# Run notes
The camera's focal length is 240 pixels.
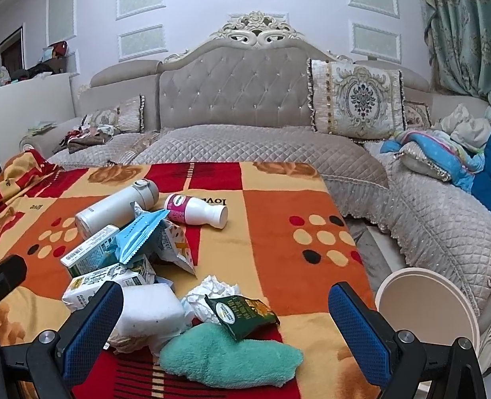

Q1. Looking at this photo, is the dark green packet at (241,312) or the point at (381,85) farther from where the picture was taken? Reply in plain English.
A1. Farther: the point at (381,85)

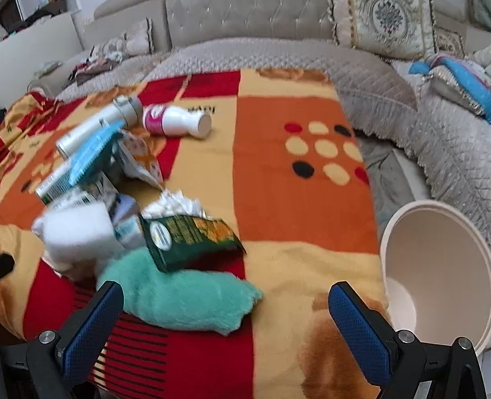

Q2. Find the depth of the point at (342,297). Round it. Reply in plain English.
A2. I'd estimate 10 centimetres.

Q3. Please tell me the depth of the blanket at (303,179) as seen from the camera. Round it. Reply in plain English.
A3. 28 centimetres from the camera.

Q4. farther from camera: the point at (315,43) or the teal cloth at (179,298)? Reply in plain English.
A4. The point at (315,43) is the more distant one.

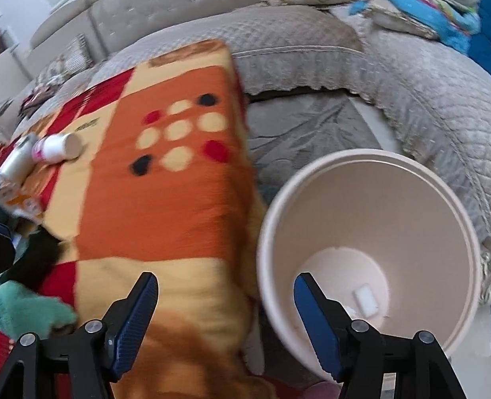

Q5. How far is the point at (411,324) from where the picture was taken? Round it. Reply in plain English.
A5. 27 centimetres from the camera.

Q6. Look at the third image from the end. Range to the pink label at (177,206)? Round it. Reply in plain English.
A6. Somewhere near 42 centimetres.

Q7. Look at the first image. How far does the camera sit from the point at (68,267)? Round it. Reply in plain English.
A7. It's about 26 centimetres away.

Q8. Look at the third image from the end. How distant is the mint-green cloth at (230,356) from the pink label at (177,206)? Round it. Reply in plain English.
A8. Somewhere around 29 centimetres.

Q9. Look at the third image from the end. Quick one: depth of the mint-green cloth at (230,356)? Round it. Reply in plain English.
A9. 18 centimetres, roughly.

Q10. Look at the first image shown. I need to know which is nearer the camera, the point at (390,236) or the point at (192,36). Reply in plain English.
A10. The closer one is the point at (390,236).

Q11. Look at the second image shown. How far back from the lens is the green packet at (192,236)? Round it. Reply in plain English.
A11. About 19 centimetres from the camera.

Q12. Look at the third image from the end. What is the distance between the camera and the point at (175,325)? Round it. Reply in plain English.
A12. Looks like 19 centimetres.

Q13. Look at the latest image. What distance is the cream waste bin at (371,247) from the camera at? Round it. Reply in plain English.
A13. It's about 42 centimetres away.

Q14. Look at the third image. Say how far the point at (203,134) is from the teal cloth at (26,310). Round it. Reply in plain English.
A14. Roughly 25 centimetres in a straight line.

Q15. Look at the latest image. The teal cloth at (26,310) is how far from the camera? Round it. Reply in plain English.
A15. It's roughly 13 centimetres from the lens.

